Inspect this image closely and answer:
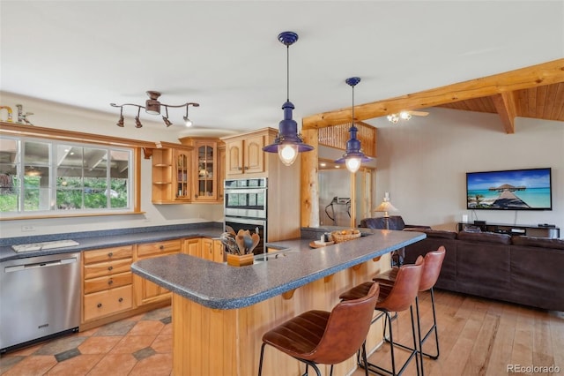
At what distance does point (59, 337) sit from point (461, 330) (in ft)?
13.8

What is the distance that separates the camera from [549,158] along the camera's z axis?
595cm

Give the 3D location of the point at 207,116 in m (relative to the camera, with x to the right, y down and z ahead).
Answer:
(-1.01, -0.96, 3.95)

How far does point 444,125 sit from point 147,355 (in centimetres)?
753

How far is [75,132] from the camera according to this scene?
3527mm

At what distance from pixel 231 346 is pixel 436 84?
286cm

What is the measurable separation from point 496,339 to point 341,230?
1842 millimetres

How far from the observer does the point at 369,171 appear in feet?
26.5

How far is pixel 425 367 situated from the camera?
8.07ft

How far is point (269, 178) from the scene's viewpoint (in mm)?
3340

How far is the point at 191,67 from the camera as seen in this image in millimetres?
2408

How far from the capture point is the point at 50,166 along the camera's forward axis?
3.60 meters

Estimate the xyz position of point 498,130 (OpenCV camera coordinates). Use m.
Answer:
(4.84, -1.29, 6.49)

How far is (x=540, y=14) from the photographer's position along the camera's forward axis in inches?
68.3

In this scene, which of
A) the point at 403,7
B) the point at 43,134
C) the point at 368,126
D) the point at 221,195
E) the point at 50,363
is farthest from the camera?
the point at 368,126

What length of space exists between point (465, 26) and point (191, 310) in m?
2.43

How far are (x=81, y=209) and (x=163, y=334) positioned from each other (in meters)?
2.02

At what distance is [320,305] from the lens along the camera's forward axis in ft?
7.09

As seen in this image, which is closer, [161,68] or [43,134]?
[161,68]

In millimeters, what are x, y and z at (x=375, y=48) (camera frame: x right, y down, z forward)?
(679, -1010, 2098)

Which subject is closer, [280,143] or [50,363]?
[280,143]

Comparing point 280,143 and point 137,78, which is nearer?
point 280,143

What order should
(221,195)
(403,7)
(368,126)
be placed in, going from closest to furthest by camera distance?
(403,7)
(221,195)
(368,126)
